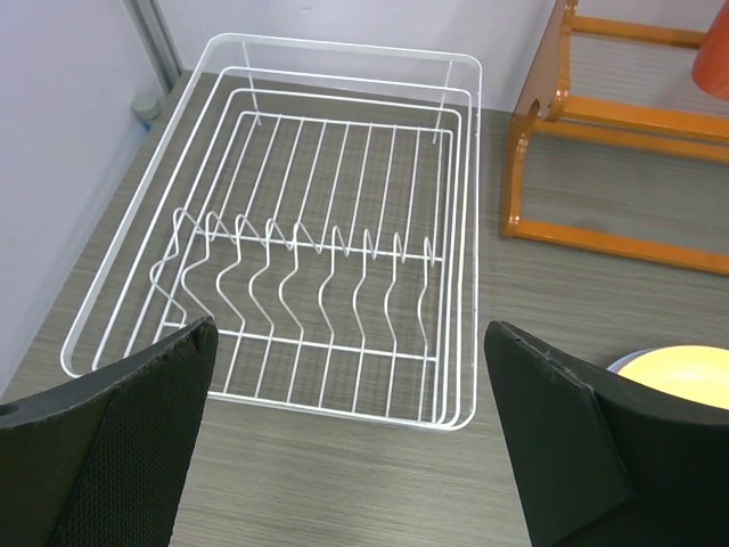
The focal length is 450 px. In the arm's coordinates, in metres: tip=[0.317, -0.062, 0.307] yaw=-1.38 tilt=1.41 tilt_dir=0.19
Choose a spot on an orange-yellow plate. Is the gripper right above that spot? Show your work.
Orange-yellow plate: pixel (691, 373)
Spot straight below the gripper: (355, 461)
Error right in the image ≈ 0.316 m
Error up in the image ≈ 0.069 m
Image right, in the arm's axes = (cos(yaw), sin(yaw)) = (cos(-1.38), sin(-1.38)) = (0.190, -0.982)
Image up, in the arm's axes = (-sin(yaw), cos(yaw)) = (0.982, 0.190)
Move = error right × image right + error up × image up = 0.316 × (0.190, -0.982) + 0.069 × (0.982, 0.190) = (0.128, -0.297) m
Goal = tip + move = (0.317, -0.062) + (0.128, -0.297) = (0.445, -0.359) m
Length of the move = √(0.128² + (-0.297)²) = 0.323 m
Lined up (within 0.02 m)? 0.323 ≥ 0.02, so no
